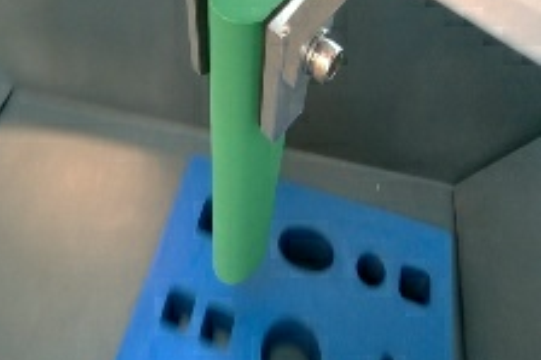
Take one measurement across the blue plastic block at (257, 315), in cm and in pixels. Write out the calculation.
Physical size ≈ 24.0 cm
Edge pixels: (134, 315), (455, 315)
Apparent size = 455 − 134 = 321 px
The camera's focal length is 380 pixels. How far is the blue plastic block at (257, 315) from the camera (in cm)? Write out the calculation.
Distance from the camera = focal length × physical size ÷ apparent size = 380 × 24.0 ÷ 321 = 28.4 cm
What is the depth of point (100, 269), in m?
0.37
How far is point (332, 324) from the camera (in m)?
0.28
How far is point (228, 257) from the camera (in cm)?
22.2
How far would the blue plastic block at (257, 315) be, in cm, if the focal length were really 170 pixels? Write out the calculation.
Distance from the camera = focal length × physical size ÷ apparent size = 170 × 24.0 ÷ 321 = 12.7 cm
